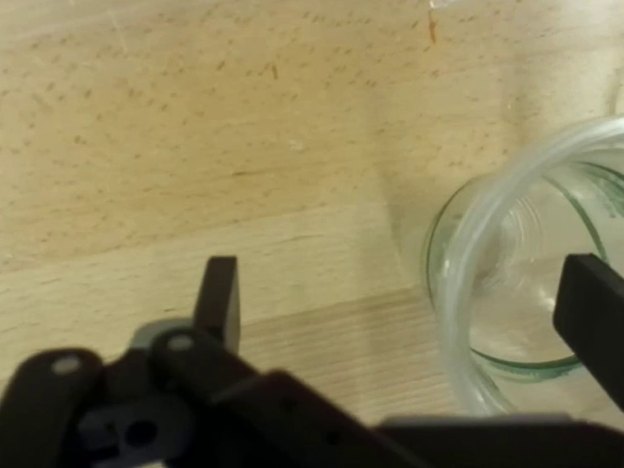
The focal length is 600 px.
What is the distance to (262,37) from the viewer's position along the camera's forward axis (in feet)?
0.79

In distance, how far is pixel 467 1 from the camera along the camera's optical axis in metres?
0.25

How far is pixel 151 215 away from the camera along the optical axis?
0.801 feet

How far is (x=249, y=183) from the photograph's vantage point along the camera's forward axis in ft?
0.81

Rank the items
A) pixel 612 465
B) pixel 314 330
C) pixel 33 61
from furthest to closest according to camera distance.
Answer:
1. pixel 314 330
2. pixel 33 61
3. pixel 612 465

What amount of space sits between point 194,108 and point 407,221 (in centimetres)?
10.0

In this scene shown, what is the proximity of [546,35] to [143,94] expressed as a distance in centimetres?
16.7

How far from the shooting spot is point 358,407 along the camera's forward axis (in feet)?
0.88

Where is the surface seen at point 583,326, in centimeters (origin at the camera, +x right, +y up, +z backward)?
(6.8, -2.3, -15.1)

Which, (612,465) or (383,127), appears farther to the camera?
(383,127)

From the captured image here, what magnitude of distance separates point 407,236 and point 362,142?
4.5cm

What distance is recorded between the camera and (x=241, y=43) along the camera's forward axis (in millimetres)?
240

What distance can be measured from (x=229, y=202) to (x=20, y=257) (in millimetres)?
86

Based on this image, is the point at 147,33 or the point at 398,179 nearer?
the point at 147,33

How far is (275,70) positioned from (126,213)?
8.3cm

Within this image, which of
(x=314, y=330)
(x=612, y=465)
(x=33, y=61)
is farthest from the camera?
(x=314, y=330)

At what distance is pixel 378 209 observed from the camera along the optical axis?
0.843 ft

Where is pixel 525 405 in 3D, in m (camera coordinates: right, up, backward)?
(0.099, -0.080, -0.277)

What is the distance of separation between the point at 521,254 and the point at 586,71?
0.08 meters

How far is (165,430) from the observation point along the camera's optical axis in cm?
11.3

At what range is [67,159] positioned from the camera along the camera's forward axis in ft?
0.78

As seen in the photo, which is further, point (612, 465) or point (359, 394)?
point (359, 394)

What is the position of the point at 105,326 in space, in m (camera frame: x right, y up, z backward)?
(-0.085, -0.038, -0.247)
